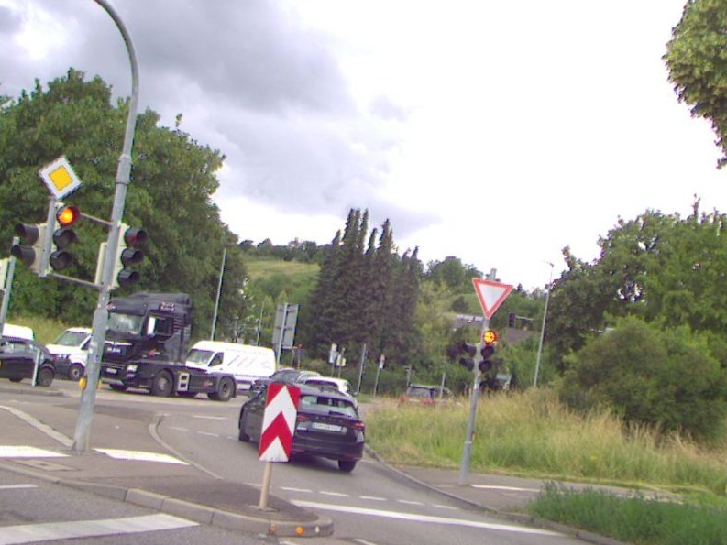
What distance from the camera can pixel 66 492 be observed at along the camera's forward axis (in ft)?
29.7

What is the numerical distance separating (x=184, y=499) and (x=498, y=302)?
10.4m

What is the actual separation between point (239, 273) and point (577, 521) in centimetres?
6018

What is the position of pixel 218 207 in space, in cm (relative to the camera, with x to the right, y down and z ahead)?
(-1010, -423, 6325)

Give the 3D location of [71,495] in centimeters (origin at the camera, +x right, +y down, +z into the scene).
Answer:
(-295, 216, 887)

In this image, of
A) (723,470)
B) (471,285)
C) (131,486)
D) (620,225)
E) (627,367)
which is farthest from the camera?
(620,225)

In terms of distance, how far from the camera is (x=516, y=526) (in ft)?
42.7

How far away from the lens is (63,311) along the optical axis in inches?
2219

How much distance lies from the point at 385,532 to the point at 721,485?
1606cm

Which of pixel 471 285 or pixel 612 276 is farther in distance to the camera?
pixel 612 276

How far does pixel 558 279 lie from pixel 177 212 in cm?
2820

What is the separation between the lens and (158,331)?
109 feet

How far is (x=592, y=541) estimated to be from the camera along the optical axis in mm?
12546

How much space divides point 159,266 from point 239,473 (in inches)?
1914

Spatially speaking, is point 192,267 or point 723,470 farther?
point 192,267

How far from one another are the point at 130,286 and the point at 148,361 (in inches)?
812

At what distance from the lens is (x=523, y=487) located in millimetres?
18311

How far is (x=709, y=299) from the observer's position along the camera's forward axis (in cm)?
3404

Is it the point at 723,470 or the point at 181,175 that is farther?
the point at 181,175

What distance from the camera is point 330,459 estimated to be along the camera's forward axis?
16.0m

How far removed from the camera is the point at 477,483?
1838 cm

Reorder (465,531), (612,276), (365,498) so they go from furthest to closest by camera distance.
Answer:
(612,276), (365,498), (465,531)

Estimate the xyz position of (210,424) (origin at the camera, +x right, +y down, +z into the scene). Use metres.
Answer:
(-3.82, 3.66, 22.22)
